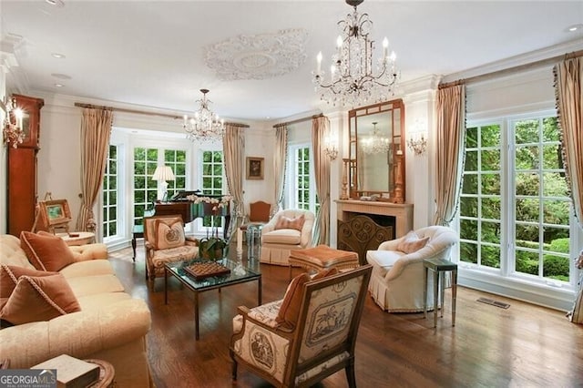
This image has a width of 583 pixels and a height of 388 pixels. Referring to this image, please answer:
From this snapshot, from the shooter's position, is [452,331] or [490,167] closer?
[452,331]

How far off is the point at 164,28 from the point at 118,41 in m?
0.64

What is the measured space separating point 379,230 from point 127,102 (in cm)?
505

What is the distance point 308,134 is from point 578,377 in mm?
5373

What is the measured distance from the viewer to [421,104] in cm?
450

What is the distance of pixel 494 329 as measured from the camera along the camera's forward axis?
303cm

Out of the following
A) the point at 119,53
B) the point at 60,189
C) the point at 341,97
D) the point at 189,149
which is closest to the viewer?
the point at 341,97

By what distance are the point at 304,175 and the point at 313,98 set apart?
193cm

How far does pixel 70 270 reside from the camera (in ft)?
10.4

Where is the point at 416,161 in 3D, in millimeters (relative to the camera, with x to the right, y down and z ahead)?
(1822, -470, 4562)

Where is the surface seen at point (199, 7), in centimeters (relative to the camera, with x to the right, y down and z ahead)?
(-78, -159, 267)

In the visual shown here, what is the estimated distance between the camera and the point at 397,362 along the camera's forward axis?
2.47m

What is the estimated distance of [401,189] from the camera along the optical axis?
15.3 ft

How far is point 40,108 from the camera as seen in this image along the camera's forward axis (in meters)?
4.69

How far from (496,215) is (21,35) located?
19.0ft

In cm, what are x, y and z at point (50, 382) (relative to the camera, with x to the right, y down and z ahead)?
(-97, 76, 127)

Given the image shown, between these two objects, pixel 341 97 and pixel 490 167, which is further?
pixel 490 167

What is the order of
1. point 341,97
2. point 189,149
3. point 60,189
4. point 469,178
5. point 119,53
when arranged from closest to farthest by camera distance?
point 341,97 < point 119,53 < point 469,178 < point 60,189 < point 189,149

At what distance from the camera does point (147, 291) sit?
399 cm

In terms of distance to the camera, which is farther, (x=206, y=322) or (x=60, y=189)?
(x=60, y=189)

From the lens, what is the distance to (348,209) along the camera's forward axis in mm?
5348

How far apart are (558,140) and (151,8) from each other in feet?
14.5

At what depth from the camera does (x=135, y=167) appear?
685cm
